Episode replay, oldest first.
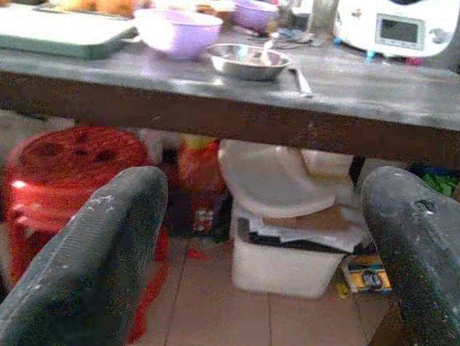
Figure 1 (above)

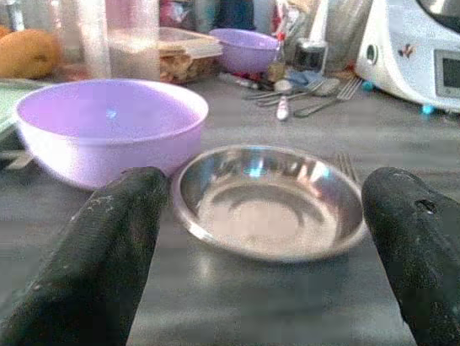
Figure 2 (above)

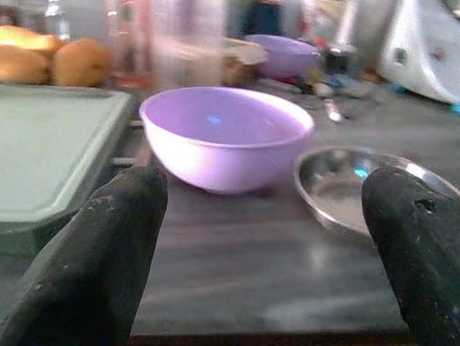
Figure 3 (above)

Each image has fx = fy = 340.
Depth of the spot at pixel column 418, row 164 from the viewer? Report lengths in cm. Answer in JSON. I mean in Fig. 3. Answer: {"answer_cm": 36.2}
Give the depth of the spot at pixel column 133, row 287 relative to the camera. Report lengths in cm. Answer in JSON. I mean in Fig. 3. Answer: {"answer_cm": 7.5}
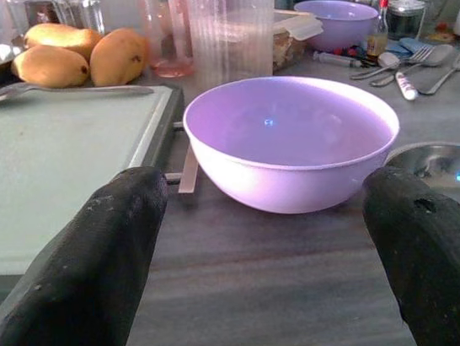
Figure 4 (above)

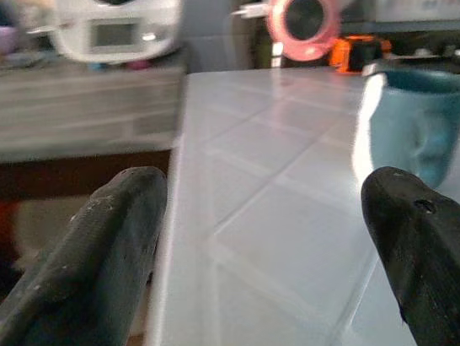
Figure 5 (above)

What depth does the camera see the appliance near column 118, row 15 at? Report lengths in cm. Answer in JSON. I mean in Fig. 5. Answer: {"answer_cm": 74.4}
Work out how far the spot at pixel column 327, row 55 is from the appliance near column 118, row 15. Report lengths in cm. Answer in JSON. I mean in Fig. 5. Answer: {"answer_cm": 45.5}
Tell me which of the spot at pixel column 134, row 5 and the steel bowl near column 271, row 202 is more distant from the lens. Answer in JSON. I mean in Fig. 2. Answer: {"answer": "spot at pixel column 134, row 5"}
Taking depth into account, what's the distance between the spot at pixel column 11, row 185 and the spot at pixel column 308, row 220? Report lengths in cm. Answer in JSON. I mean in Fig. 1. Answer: {"answer_cm": 70.7}
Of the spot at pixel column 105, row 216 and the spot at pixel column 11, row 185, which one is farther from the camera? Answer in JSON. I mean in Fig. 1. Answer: {"answer": "spot at pixel column 11, row 185"}
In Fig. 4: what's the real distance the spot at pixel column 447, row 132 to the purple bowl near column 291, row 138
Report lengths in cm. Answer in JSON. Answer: {"answer_cm": 16.6}
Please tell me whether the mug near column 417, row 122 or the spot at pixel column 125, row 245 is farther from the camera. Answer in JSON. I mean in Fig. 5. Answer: {"answer": "mug near column 417, row 122"}
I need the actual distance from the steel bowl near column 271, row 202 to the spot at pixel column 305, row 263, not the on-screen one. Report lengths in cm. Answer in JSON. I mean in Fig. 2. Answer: {"answer_cm": 6.1}
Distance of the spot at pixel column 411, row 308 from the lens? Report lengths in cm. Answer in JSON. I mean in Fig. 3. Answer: {"answer_cm": 7.1}
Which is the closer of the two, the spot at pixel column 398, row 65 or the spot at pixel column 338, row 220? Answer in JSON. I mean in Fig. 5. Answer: {"answer": "spot at pixel column 338, row 220"}
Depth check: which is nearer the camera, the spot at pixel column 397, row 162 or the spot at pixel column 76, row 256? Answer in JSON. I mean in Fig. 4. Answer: {"answer": "spot at pixel column 76, row 256"}
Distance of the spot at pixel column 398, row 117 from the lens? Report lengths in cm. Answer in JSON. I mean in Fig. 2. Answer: {"answer_cm": 49.8}
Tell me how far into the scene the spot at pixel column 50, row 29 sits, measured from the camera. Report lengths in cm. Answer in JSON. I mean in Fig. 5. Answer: {"answer_cm": 86.7}
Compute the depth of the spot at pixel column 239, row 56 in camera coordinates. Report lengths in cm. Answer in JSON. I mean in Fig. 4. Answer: {"answer_cm": 35.0}
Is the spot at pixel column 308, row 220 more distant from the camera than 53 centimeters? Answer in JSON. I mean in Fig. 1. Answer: {"answer": true}
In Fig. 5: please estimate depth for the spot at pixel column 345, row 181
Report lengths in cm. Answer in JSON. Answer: {"answer_cm": 30.8}
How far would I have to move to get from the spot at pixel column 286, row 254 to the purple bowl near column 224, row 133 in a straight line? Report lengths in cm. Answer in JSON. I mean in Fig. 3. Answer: {"answer_cm": 14.0}
